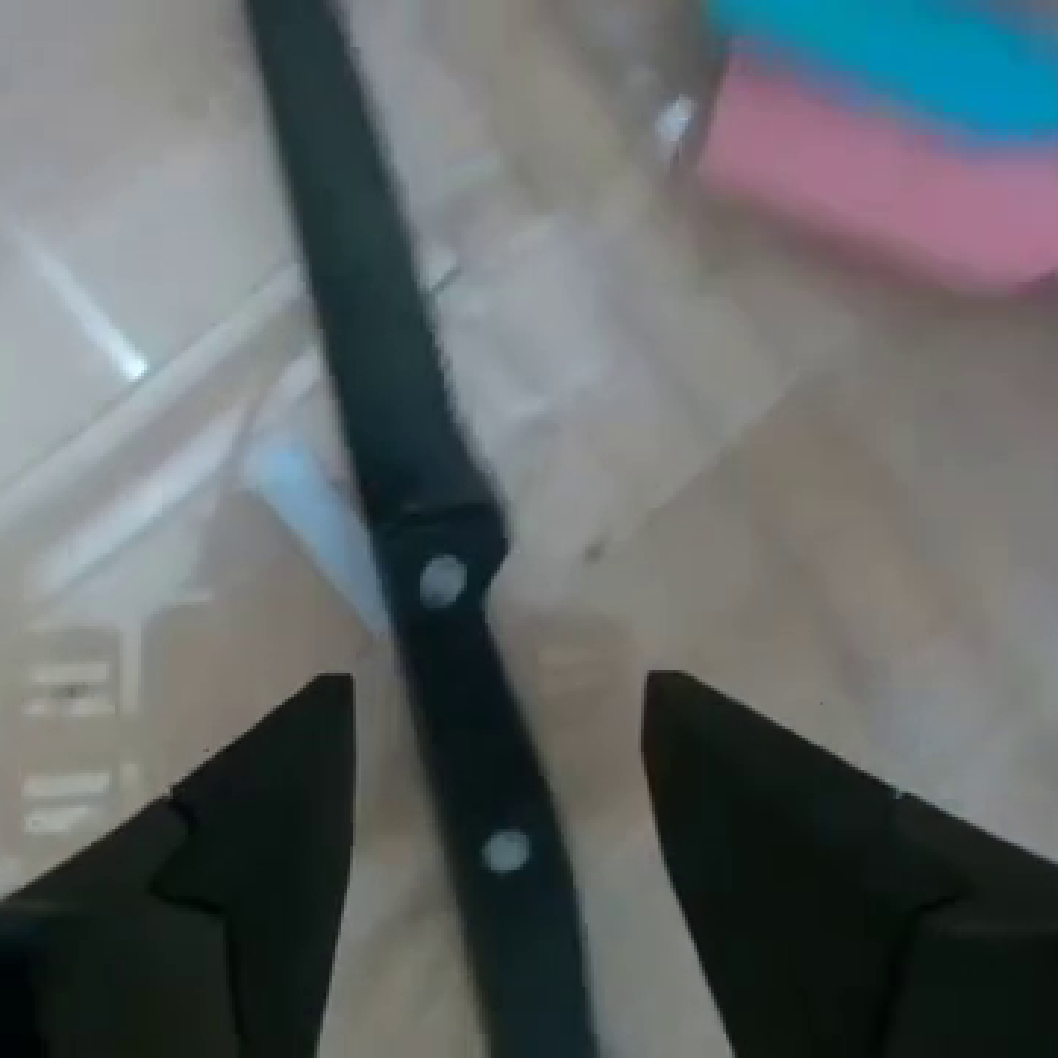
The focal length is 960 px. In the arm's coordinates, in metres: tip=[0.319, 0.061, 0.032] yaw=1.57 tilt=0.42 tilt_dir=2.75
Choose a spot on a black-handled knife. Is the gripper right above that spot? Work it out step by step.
Black-handled knife: at (398, 504)
Going straight down, the gripper lands at: (439, 679)
Error right in the picture: about -0.006 m
Error up in the picture: about 0.025 m
Picture right, in the arm's axes = (cos(yaw), sin(yaw)) = (cos(1.57), sin(1.57)) = (0.001, 1.000)
Picture up, in the arm's axes = (-sin(yaw), cos(yaw)) = (-1.000, 0.001)
Move = error right * picture right + error up * picture up = -0.006 * (0.001, 1.000) + 0.025 * (-1.000, 0.001) = (-0.025, -0.006) m
Goal = tip + move = (0.319, 0.061) + (-0.025, -0.006) = (0.294, 0.055) m
Length of the move = sqrt((-0.025)^2 + (-0.006)^2) = 0.026 m
Lined up (within 0.02 m)? 0.026 >= 0.02, so no
